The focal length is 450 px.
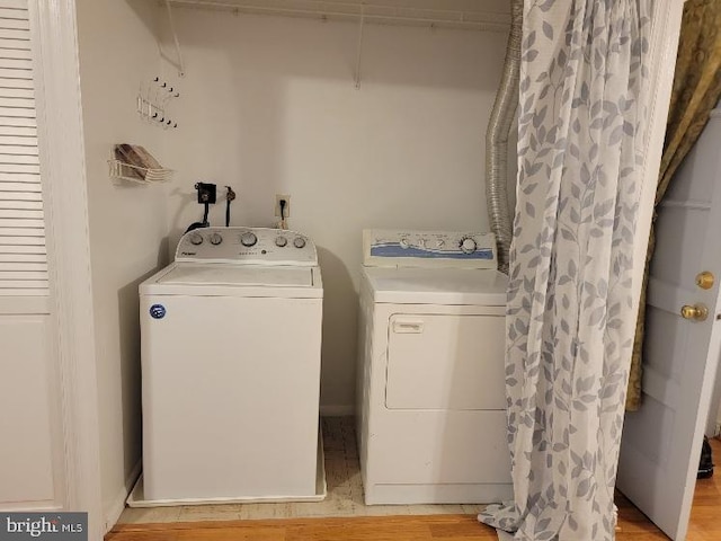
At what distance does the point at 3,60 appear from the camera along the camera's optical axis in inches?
51.4

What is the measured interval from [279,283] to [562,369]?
1.05 metres

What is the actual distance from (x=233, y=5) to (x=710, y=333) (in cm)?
241

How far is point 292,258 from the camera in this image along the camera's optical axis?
2139 millimetres

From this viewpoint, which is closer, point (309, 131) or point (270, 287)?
point (270, 287)

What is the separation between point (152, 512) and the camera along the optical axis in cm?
172

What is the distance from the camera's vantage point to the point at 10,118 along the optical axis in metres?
1.33

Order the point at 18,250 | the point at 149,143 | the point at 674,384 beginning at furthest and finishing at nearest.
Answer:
the point at 149,143, the point at 674,384, the point at 18,250

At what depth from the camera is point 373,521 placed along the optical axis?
1733 mm

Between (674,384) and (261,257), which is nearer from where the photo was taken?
(674,384)

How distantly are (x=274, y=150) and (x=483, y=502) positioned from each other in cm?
190

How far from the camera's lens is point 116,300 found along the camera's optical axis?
5.38ft

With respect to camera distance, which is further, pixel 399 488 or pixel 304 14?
pixel 304 14

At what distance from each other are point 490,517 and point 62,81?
210 centimetres

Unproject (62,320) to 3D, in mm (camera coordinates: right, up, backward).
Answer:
(-951, -160, -1421)

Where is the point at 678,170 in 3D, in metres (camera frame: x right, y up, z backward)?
(1.22, 0.38, -1.70)

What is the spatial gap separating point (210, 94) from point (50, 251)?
1194mm

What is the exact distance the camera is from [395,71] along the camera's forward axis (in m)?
2.29

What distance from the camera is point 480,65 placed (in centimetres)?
233

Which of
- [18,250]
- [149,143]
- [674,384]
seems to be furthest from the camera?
[149,143]

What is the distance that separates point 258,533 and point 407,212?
5.33ft

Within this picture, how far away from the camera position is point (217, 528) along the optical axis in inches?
65.5

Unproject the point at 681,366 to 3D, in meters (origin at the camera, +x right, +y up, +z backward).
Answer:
(1.18, -0.36, -1.64)
